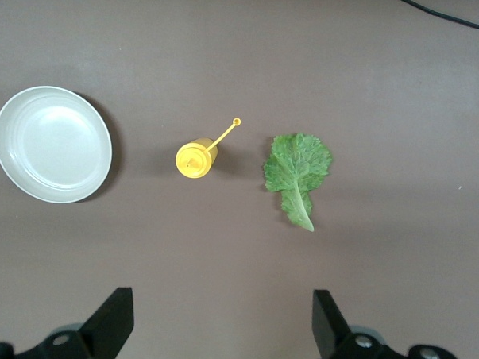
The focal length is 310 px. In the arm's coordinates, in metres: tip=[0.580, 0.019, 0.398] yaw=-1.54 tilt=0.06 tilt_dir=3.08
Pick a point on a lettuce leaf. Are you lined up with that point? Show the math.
Lettuce leaf: pixel (295, 167)
Where the gripper would land: (238, 178)
Gap right in the picture ≈ 0.100 m
Gap up in the picture ≈ 0.022 m
Picture right, in the arm's axes = (cos(yaw), sin(yaw)) = (cos(-1.54), sin(-1.54)) = (0.031, -1.000)
Picture up, in the arm's axes = (-sin(yaw), cos(yaw)) = (1.000, 0.031)
Move = gap right × picture right + gap up × picture up = 0.100 × (0.031, -1.000) + 0.022 × (1.000, 0.031) = (0.025, -0.099) m
New position = tip + move = (0.580, 0.019) + (0.025, -0.099) = (0.605, -0.080) m
Distance to move = √(0.025² + (-0.099)²) = 0.102 m
Lined up (within 0.02 m)? 0.102 ≥ 0.02, so no
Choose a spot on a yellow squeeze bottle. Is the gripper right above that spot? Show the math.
Yellow squeeze bottle: pixel (195, 157)
Where the gripper would land: (238, 178)
Gap right in the picture ≈ -0.052 m
Gap up in the picture ≈ 0.053 m
Picture right, in the arm's axes = (cos(yaw), sin(yaw)) = (cos(-1.54), sin(-1.54)) = (0.031, -1.000)
Picture up, in the arm's axes = (-sin(yaw), cos(yaw)) = (1.000, 0.031)
Move = gap right × picture right + gap up × picture up = -0.052 × (0.031, -1.000) + 0.053 × (1.000, 0.031) = (0.051, 0.054) m
New position = tip + move = (0.580, 0.019) + (0.051, 0.054) = (0.631, 0.073) m
Distance to move = √(0.051² + 0.054²) = 0.074 m
Lined up (within 0.02 m)? 0.074 ≥ 0.02, so no
